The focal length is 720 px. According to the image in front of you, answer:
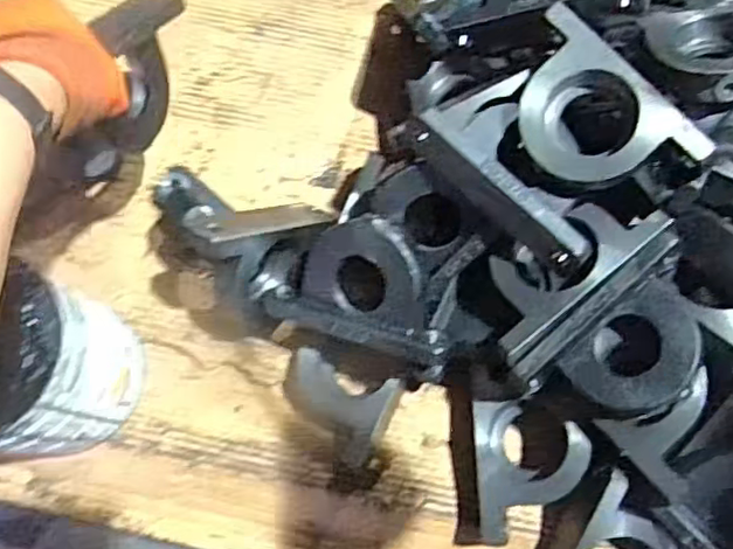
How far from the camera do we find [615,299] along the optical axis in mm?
509

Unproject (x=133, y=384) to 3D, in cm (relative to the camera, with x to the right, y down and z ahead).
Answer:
(-19.3, 9.3, 61.6)

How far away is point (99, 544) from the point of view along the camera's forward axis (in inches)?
23.90

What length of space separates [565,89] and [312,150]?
26.4 centimetres

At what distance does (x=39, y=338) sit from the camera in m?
0.479

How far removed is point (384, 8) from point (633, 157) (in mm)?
344

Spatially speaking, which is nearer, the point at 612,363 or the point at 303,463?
the point at 612,363

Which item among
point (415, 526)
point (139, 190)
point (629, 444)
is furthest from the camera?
point (139, 190)

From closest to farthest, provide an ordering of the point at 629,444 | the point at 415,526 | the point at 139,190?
the point at 629,444
the point at 415,526
the point at 139,190

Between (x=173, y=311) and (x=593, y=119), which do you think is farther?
(x=173, y=311)

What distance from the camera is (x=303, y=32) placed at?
73.1 centimetres

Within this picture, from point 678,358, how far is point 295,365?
308 millimetres

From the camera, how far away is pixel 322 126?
0.699m

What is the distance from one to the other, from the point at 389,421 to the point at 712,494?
25.9 centimetres

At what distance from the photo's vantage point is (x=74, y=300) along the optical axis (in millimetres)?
529

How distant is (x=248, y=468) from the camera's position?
606mm

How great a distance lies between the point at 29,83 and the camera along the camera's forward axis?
0.366 m

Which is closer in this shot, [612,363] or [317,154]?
[612,363]

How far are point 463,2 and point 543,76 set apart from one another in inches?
5.48

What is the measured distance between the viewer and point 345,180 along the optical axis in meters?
0.673

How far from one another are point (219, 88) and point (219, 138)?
51 millimetres

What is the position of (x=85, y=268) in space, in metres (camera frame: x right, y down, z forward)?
(-0.245, -0.005, 0.653)

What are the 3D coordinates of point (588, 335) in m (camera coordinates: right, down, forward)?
(0.163, 0.045, 0.520)
